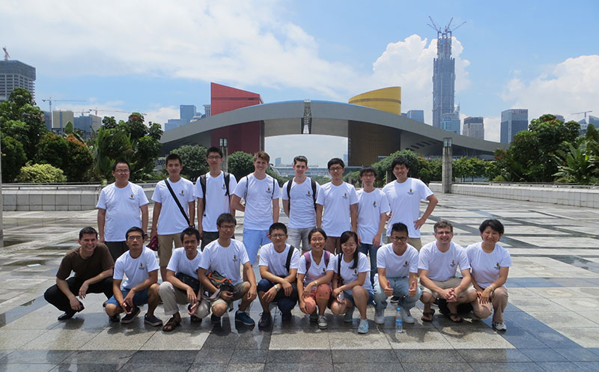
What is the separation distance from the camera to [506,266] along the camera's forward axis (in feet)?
12.1

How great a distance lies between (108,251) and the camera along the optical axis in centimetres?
399

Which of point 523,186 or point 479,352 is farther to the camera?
point 523,186

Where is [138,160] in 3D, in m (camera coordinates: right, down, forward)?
(-12.60, -1.99, 29.67)

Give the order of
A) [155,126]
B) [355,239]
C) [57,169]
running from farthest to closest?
[155,126] → [57,169] → [355,239]

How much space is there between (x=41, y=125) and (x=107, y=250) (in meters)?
26.6

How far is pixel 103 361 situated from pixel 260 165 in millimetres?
2469

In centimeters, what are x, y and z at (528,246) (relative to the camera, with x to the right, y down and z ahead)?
(470, 125, 781)

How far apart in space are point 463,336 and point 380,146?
205 ft

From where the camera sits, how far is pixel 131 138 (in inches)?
1197

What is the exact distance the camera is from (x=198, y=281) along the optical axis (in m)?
3.85

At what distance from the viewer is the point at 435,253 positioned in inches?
153

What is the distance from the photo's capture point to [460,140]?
61062 mm

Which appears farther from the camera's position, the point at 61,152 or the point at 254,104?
the point at 254,104

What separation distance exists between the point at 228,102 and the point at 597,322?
243ft

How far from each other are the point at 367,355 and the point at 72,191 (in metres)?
15.4

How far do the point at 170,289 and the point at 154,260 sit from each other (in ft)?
1.28

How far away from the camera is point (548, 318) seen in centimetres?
382

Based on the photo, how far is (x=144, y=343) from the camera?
3.32m

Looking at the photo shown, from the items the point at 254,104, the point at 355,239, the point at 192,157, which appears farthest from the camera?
the point at 254,104

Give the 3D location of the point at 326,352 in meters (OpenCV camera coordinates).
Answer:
(0.22, 1.37, 3.11)

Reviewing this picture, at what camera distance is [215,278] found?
376cm

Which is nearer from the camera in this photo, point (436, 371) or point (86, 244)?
point (436, 371)
